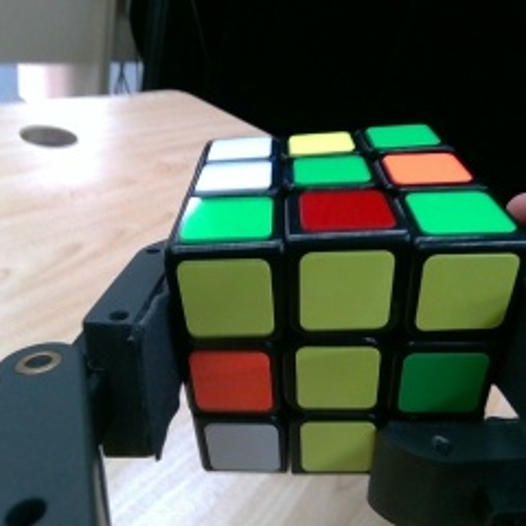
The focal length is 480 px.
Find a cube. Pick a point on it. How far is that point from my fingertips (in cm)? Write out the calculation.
Where the fingertips would meet: at (324, 271), depth: about 11.2 cm
Cube: at (345, 318), depth: about 8.1 cm
Forward = object depth - fingertip depth = 8.1 - 11.2 = -3.1 cm
Right of the fingertips: about 0.1 cm
Down from the fingertips: about 0.8 cm
Distance = sqrt(forward^2 + right^2 + down^2) = sqrt((-3.1)^2 + 0.1^2 + 0.8^2) = 3.2 cm
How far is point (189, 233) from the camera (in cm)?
7.9
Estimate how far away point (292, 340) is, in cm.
8.3
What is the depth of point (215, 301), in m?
0.08
